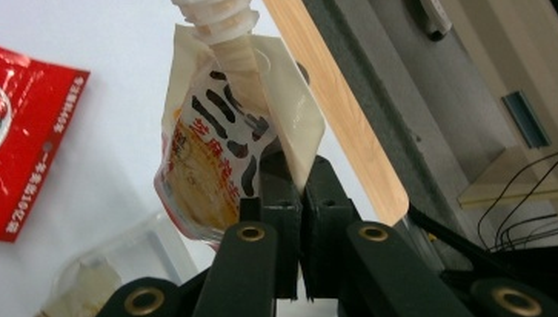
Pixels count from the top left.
more remote of the point at x=405, y=150 and the point at x=232, y=53	The point at x=405, y=150
more remote of the point at x=100, y=93 and the point at x=451, y=42	The point at x=451, y=42
more remote of the point at x=123, y=180 and the point at x=535, y=237	The point at x=535, y=237
range to the point at x=491, y=53	1196 mm
3D dist the point at x=123, y=180 to the point at x=535, y=237	1717 mm
the point at x=100, y=93–the point at x=232, y=53 distance	273 mm
the point at x=491, y=53 to the point at x=451, y=42 dist	685 mm
